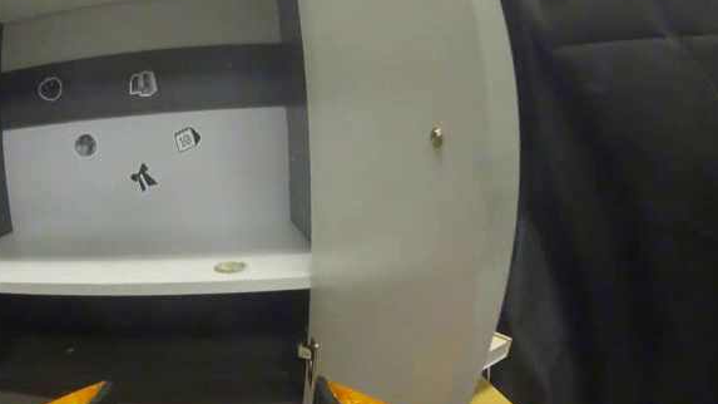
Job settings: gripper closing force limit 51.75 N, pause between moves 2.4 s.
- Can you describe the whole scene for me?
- An open cabinet with a white shelf fills the left and middle of the view, with several small black-and-white stickers on its back. Its pale door stands open, and dark cloth hangs on the right. Two orange tips, probably the gripper's, show at the bottom edge.
- Please report the distance between the lens and the spot at (125, 136). Reply in plain English.
- 54.0 cm, roughly.
- How far is the surface at (325, 55) from where the picture was taken? Reply in plain English.
- Somewhere near 28.6 cm.
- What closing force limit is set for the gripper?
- 51.75 N
- Camera-to-surface at (409, 121) range? Reply in plain English.
- It's 18.1 cm away.
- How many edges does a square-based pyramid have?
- Eight edges
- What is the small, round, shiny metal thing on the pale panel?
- It looks like a small metal door knob.
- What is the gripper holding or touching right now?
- Nothing that can be seen
- I'd like the distance from the camera to the surface at (122, 136). Reply in plain English.
- Looks like 53.8 cm.
